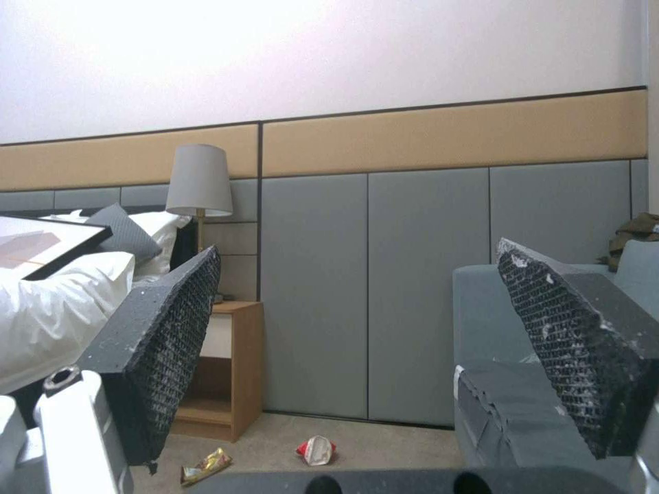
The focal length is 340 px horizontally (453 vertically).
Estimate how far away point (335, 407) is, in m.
1.55
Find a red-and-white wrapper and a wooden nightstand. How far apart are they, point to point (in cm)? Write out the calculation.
Red-and-white wrapper: pixel (316, 450), depth ≈ 121.6 cm
Wooden nightstand: pixel (223, 402), depth ≈ 146.8 cm
Offset in the image plane ≈ 42.3 cm
Depth offset = 146.8 - 121.6 = 25.2 cm
Distance = √(offset in the image plane² + depth offset²) = √(42.3² + 25.2²) = 49.2 cm
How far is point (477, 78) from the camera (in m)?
1.52
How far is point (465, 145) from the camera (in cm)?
149.3
